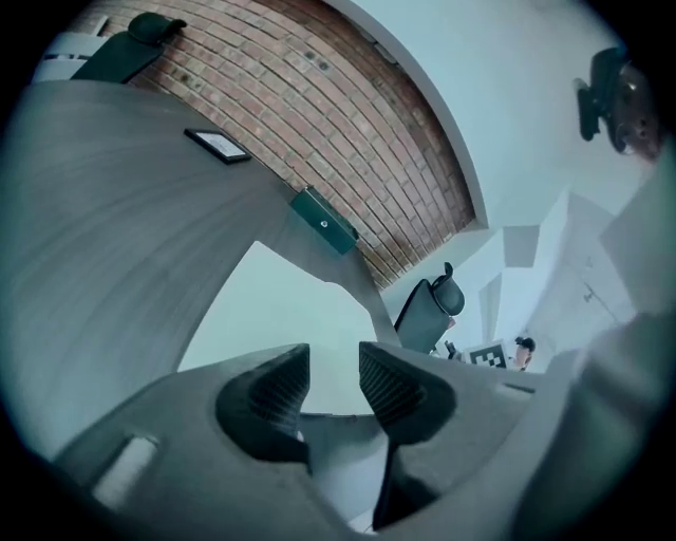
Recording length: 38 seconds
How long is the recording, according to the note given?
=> The recording is 38 seconds long.
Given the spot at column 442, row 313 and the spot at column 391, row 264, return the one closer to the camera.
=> The spot at column 442, row 313.
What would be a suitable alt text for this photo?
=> A fisheye view of a gripper over a pale sheet on a grey table, with a brick wall behind.
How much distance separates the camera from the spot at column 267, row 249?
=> About 25.0 centimeters.
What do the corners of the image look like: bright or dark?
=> Dark, nearly black
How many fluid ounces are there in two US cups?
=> Two US cups hold 16 US fluid ounces.
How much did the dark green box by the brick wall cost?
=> Can't tell from the photo
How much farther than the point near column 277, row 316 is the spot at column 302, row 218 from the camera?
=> About 30.0 centimeters.
